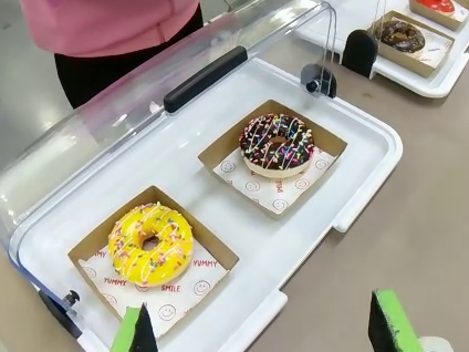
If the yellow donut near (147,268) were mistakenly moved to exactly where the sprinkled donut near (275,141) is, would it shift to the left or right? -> right
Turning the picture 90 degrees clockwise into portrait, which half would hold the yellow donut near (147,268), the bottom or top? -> top
